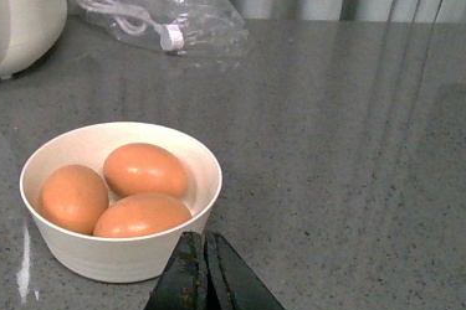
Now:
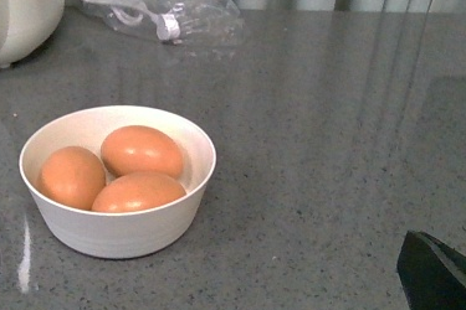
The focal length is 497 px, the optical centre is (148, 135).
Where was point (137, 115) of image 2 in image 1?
[140, 132]
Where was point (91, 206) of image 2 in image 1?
[93, 230]
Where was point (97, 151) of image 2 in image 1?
[100, 170]
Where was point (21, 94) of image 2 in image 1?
[23, 107]
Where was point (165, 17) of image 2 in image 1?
[169, 28]
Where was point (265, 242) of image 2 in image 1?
[272, 265]
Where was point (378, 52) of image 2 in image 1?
[385, 64]
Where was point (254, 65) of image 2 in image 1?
[259, 77]
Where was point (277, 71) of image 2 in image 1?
[283, 83]
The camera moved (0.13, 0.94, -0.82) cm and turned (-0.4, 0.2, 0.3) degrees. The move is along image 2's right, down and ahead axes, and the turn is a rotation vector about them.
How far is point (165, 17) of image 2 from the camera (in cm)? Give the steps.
In image 1: (169, 28)
Lens distortion: small
Without the rotation = (169, 28) rotated by (0.4, -0.2, -0.3) degrees = (167, 24)
Parallax in y = 24 − 17 = 7 px, too small to triangulate
Depth by eye ≈ 58.6 cm
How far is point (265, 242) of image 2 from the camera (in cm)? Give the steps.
In image 1: (272, 265)
Lens distortion: small
Without the rotation = (272, 265) rotated by (0.4, -0.2, -0.3) degrees = (271, 261)
Parallax in y = 261 − 242 = 19 px
Pixels from centre = 261 − 135 = 126 px
Depth = (focal length × move down − pixels from centre × move ahead) ÷ parallax = (497 × 0.94 − 126 × (-0.82)) ÷ 19 = (467.18 − (-103.32)) ÷ 19 = 570.5 ÷ 19 = 30.0 cm
